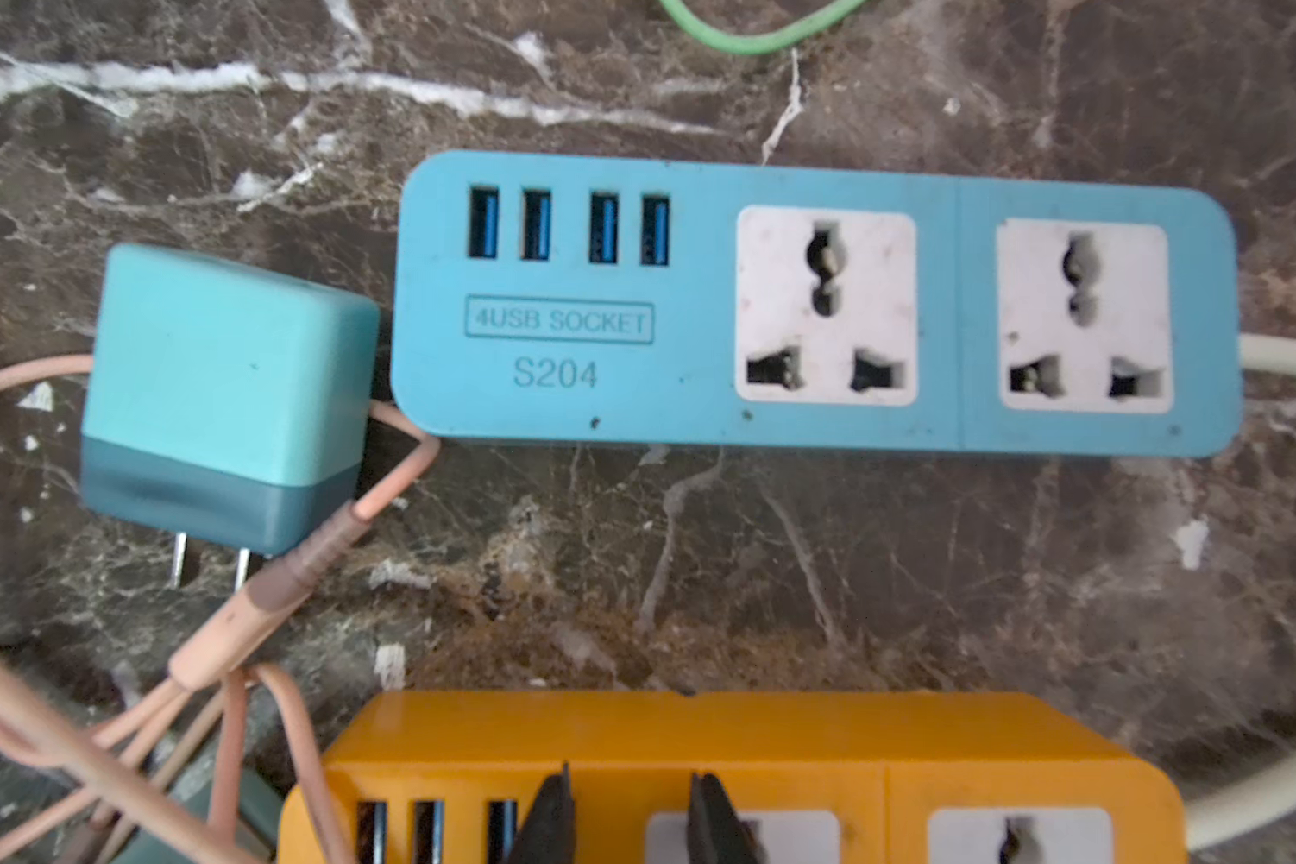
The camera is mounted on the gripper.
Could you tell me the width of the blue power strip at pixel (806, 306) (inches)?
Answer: Approximately 1.9 in.
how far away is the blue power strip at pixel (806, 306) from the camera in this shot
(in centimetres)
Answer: Roughly 10.7 cm from the viewpoint.
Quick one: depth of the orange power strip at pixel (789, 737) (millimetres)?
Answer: The camera is 110 mm from the orange power strip at pixel (789, 737).
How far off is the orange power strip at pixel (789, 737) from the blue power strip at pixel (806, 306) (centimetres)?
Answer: Around 7.5 cm.
